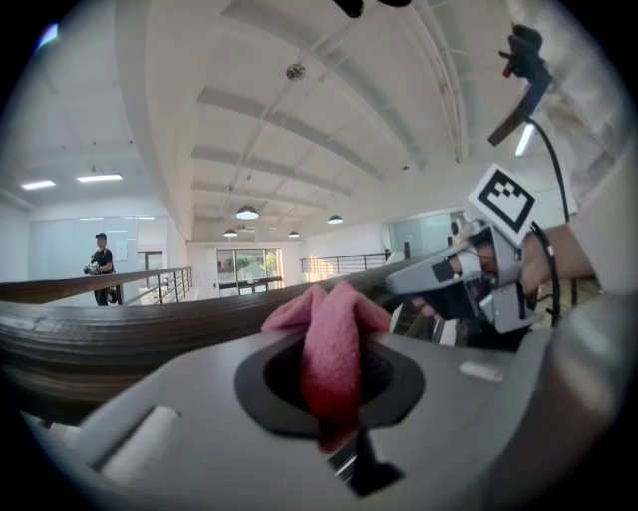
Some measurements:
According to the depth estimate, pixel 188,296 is 3.66 meters from the camera.
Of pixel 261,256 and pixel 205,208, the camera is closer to pixel 205,208.
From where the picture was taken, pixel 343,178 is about 5.03 meters away.
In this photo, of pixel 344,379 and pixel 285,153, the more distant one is pixel 285,153.
